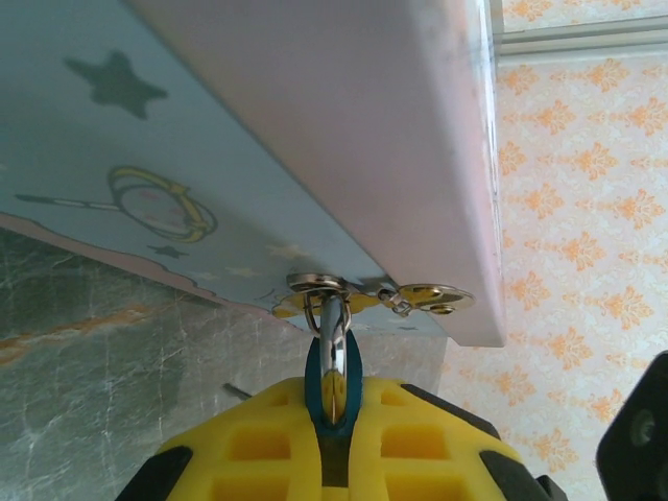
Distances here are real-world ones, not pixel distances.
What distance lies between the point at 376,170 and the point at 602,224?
67.7 centimetres

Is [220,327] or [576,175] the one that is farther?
[576,175]

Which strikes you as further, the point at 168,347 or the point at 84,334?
the point at 168,347

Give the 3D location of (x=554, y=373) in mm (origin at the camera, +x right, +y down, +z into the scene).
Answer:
(320, 173, 578)

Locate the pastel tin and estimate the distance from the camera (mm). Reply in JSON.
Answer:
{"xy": [343, 116], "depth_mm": 40}

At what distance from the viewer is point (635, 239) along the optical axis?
575 mm

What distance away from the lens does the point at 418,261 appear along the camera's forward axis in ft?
0.23

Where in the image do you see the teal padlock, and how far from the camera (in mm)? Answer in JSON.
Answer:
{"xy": [334, 367], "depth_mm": 76}

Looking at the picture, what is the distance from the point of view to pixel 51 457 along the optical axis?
0.11m

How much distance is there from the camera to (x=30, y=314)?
9.7 centimetres

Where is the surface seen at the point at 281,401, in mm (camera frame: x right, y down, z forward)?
(-9, 30, 81)

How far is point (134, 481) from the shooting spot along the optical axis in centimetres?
5.5

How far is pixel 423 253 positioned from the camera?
0.217 feet

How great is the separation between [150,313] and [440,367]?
52.1 cm

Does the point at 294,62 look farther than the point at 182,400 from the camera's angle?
No

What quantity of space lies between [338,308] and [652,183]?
0.69m

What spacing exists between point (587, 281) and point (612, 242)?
2.60 inches

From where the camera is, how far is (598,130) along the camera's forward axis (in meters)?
0.62

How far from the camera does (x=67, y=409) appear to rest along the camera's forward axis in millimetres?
108
